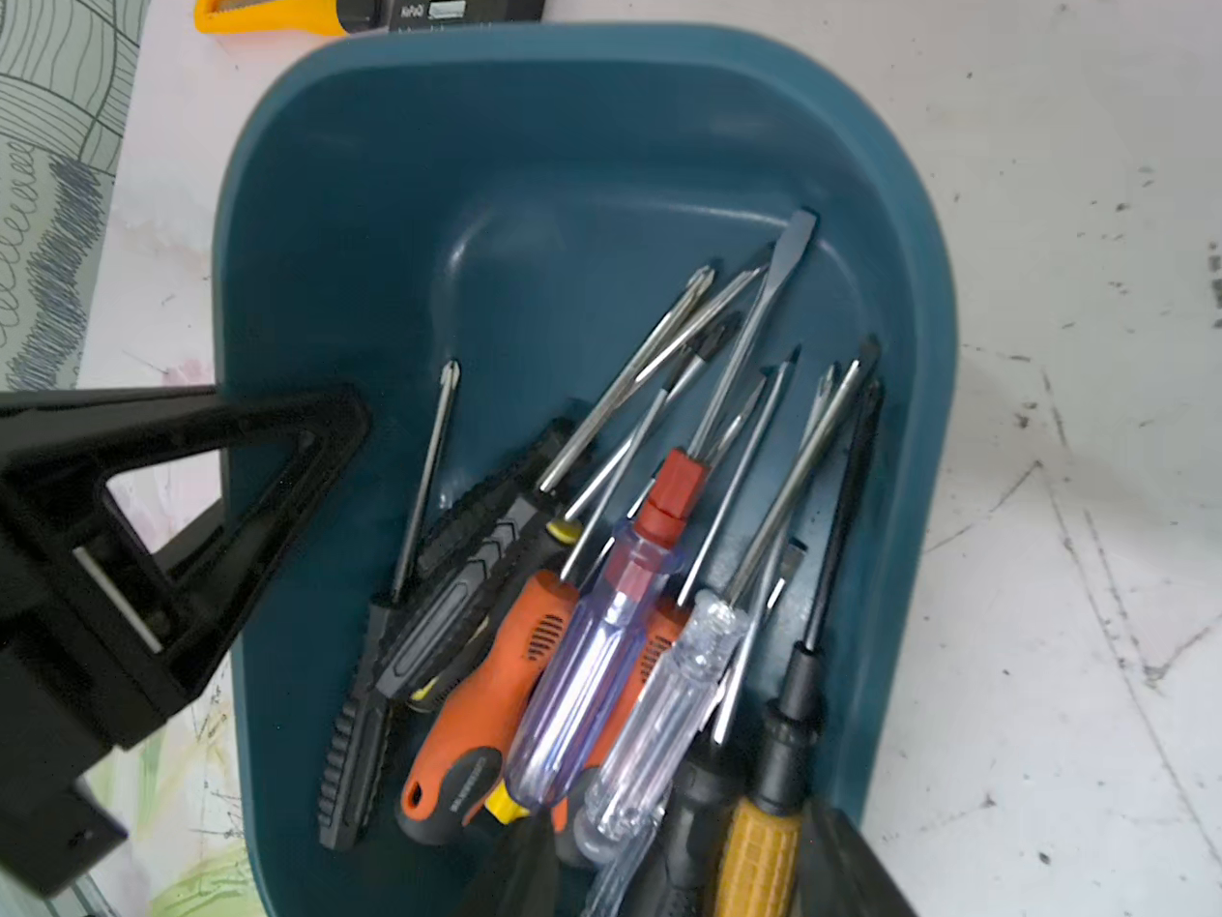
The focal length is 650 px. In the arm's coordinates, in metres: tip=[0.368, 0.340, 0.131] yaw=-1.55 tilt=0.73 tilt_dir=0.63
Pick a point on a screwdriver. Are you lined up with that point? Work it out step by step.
Screwdriver: at (766, 822)
Where the gripper would land if lowered straight down: (790, 751)
Gap right in the image ≈ -0.006 m
Gap up in the image ≈ -0.017 m
Image right, in the arm's axes = (cos(yaw), sin(yaw)) = (cos(-1.55), sin(-1.55)) = (0.021, -1.000)
Image up, in the arm's axes = (-sin(yaw), cos(yaw)) = (1.000, 0.021)
Move = gap right · image right + gap up · image up = -0.006 · (0.021, -1.000) + (-0.017) · (1.000, 0.021) = (-0.017, 0.006) m
New position = tip + move = (0.368, 0.340) + (-0.017, 0.006) = (0.351, 0.346) m
Distance to move = √((-0.017)² + 0.006²) = 0.018 m
Lined up (within 0.02 m)? 0.018 < 0.02, so yes
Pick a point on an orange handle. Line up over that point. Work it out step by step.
Orange handle: at (456, 770)
Where the gripper would land if lowered straight down: (790, 751)
Gap right in the image ≈ -0.097 m
Gap up in the image ≈ -0.017 m
Image right, in the arm's axes = (cos(yaw), sin(yaw)) = (cos(-1.55), sin(-1.55)) = (0.021, -1.000)
Image up, in the arm's axes = (-sin(yaw), cos(yaw)) = (1.000, 0.021)
Move = gap right · image right + gap up · image up = -0.097 · (0.021, -1.000) + (-0.017) · (1.000, 0.021) = (-0.019, 0.097) m
New position = tip + move = (0.368, 0.340) + (-0.019, 0.097) = (0.349, 0.437) m
Distance to move = √((-0.019)² + 0.097²) = 0.099 m
Lined up before moving (within 0.02 m)? 0.099 ≥ 0.02, so no
